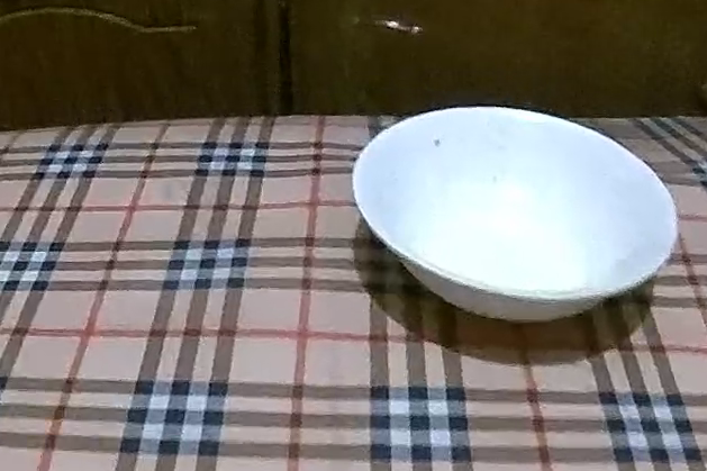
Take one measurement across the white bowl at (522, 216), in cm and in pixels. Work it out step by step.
Real size ≈ 14.7 cm
Opposite edges: (353, 178), (670, 251)
Size in the image = √((670 - 353)² + (251 - 178)²) = 325 px
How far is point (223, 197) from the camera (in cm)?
45.5
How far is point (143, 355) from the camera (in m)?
0.366
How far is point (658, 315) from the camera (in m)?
0.399
